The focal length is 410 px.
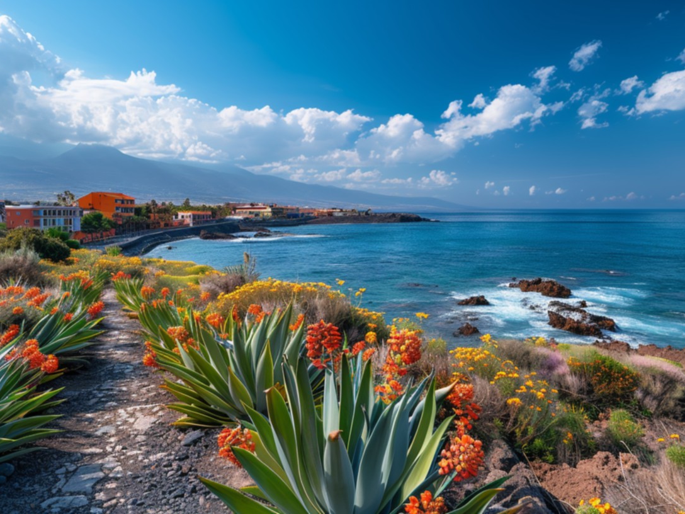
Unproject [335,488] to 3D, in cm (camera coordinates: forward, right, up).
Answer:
(181, -3, -102)

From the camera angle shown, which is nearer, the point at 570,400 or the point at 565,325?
the point at 570,400

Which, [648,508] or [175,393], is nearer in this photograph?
[648,508]

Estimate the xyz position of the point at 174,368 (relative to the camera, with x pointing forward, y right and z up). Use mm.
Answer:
(3593, -1508, -999)

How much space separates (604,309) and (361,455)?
24432mm

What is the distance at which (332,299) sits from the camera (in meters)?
7.07

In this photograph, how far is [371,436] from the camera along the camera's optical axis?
6.34ft

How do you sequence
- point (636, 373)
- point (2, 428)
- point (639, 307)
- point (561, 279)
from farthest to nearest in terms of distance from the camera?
point (561, 279) → point (639, 307) → point (636, 373) → point (2, 428)

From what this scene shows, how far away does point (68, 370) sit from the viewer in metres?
4.62

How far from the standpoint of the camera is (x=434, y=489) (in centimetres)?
225

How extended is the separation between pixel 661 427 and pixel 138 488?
7.60 meters

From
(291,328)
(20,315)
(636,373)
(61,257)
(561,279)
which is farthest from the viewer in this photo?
(561,279)

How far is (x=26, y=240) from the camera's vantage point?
1426 cm

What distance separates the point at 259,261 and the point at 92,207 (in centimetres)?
5562

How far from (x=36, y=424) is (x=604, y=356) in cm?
926

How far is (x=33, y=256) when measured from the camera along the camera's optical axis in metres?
10.7

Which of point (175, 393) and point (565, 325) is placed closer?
point (175, 393)

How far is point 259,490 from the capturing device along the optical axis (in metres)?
2.17

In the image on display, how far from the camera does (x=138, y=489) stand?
2562 mm

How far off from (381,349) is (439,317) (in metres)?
15.0

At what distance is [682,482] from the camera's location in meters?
2.90

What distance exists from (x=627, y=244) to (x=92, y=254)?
2658 inches

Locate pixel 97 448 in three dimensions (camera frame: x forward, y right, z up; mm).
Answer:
(3043, -1874, -1463)
